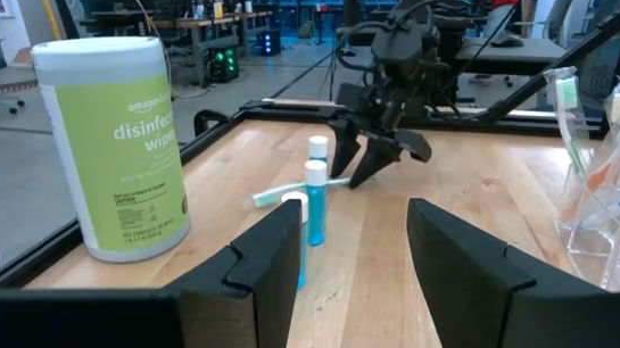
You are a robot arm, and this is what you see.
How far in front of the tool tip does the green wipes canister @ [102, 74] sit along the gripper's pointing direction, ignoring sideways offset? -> The green wipes canister @ [102, 74]: 0.216 m.
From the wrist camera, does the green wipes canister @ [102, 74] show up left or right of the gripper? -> From what I can see, left.
